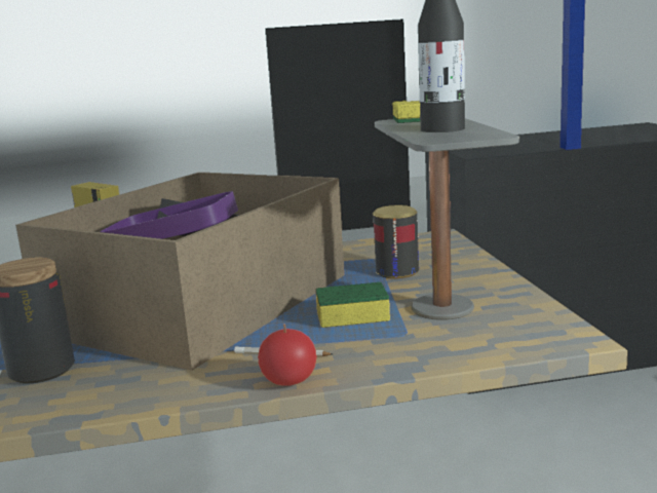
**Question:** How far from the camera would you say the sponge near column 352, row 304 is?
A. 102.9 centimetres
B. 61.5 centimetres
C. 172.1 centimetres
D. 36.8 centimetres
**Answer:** A

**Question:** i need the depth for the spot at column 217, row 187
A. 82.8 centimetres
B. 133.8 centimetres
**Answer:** B

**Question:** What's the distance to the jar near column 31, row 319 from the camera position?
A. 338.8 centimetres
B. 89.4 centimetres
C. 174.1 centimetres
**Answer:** B

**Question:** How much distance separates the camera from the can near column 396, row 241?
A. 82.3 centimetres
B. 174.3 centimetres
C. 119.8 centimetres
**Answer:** C

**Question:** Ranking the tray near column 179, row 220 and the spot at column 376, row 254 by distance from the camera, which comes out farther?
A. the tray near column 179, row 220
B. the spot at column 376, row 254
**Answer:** B

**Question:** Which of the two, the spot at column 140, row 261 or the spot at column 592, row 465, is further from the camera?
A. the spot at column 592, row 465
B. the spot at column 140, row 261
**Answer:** A

